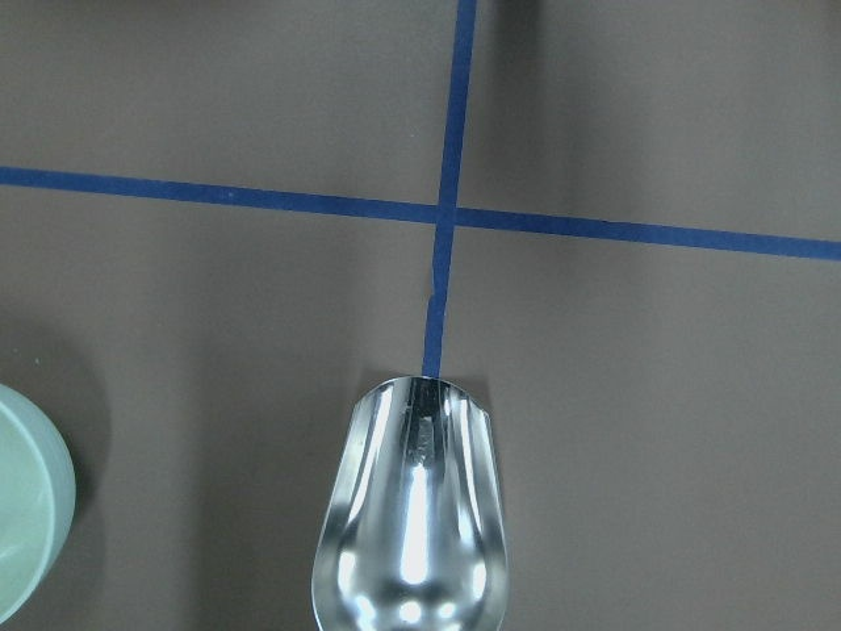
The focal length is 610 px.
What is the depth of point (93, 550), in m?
0.35
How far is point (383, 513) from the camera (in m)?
0.32
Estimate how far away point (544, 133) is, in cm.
33.1
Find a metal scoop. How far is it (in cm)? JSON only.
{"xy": [410, 558], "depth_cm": 31.6}
